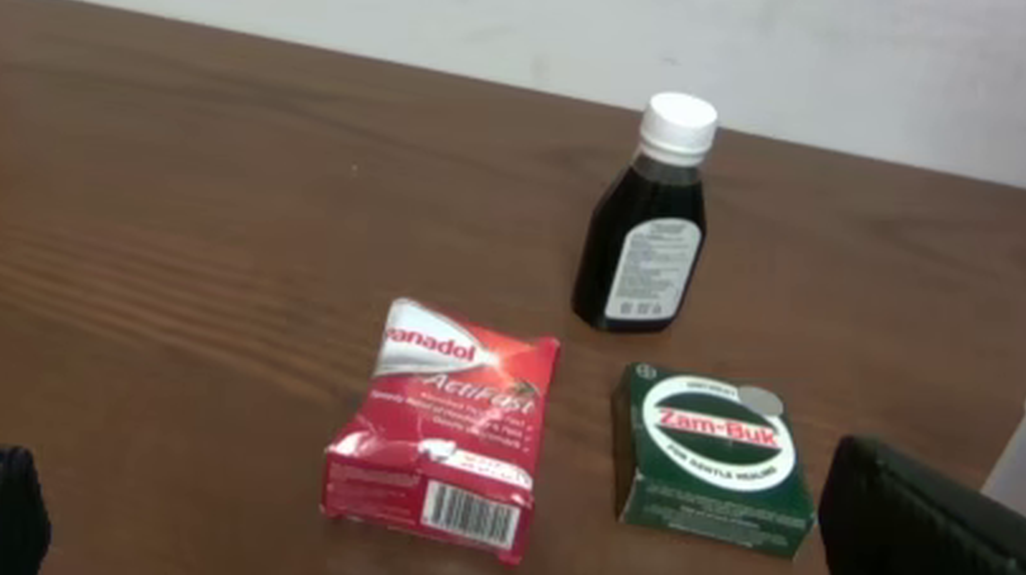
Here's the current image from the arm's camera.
[request] Need the farther of the white cap near [680, 117] and the red Panadol packet near [434, 452] from the camera. Tell me briefly.
[reply] That would be the white cap.
[request] how far away is the green Zam-Buk box near [708, 469] from the camera in this shot
Answer in cm. Tell me briefly.
[reply] Roughly 28.7 cm.
[request] Tell me if the red Panadol packet near [434, 452] would slide into a 4 cm opening without touching the sides. (Y/N)
[reply] N.
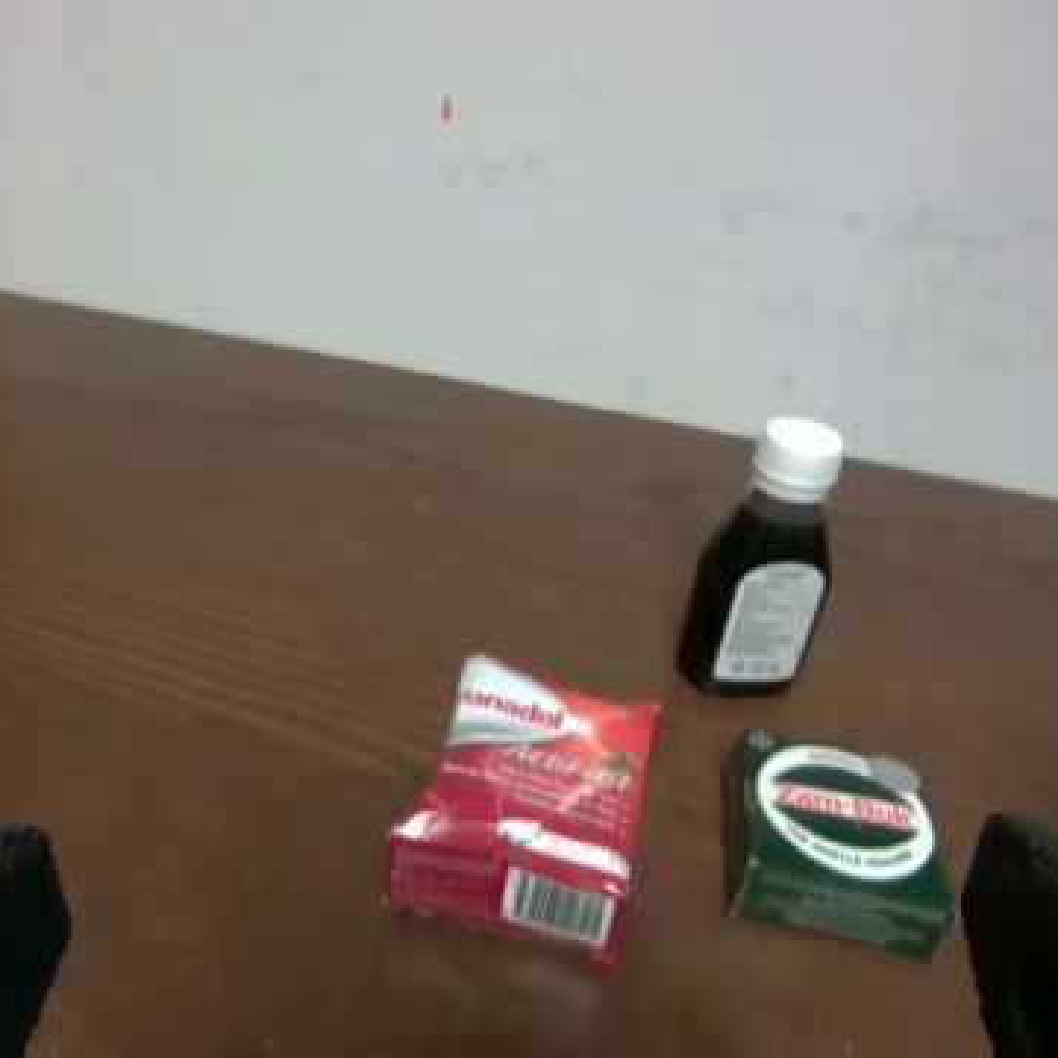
[request] Need the farther of the white cap near [800, 445] and the red Panadol packet near [515, 836] from the camera. Tell me briefly.
[reply] That would be the white cap.
[request] how far away is the green Zam-Buk box near [833, 856] from the camera in this shot
Answer in cm. Tell me briefly.
[reply] Roughly 28.6 cm.
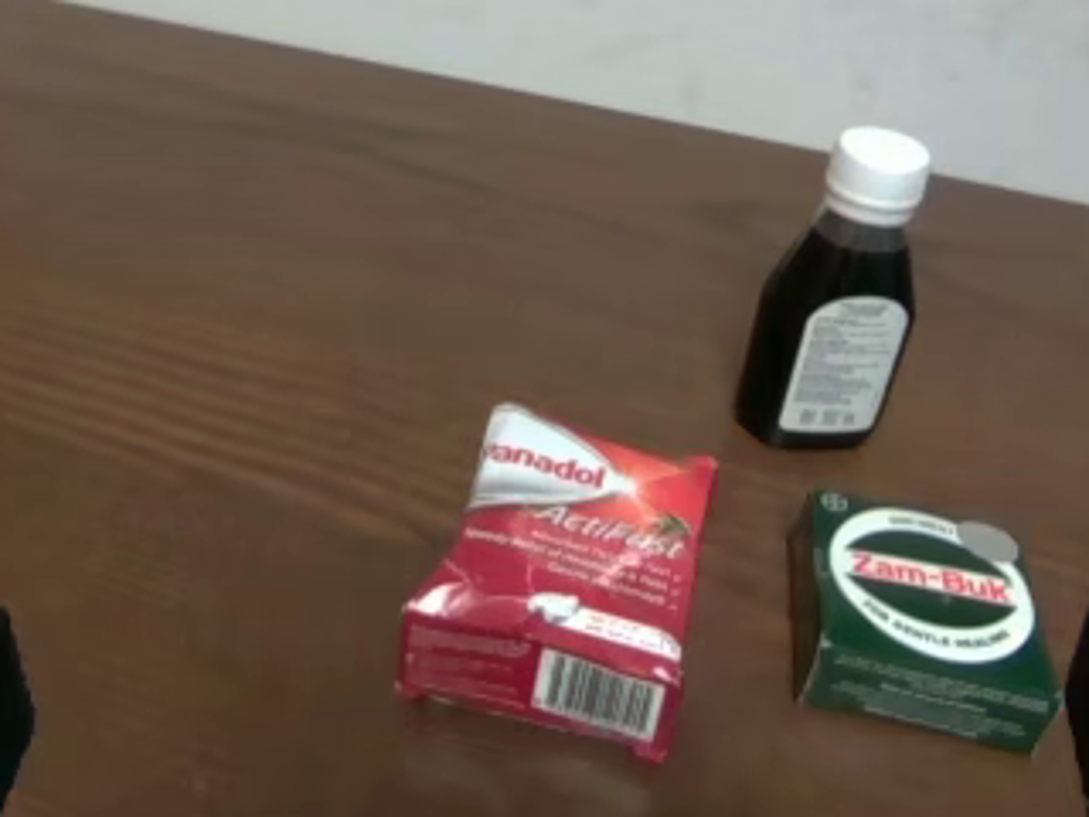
[request] Need the farther of the white cap near [879, 161] and the green Zam-Buk box near [917, 631] from the camera. Tell me briefly.
[reply] That would be the white cap.
[request] how far away is the red Panadol packet near [549, 611] from the camera in this shot
Answer in cm. Tell me briefly.
[reply] Roughly 26.7 cm.
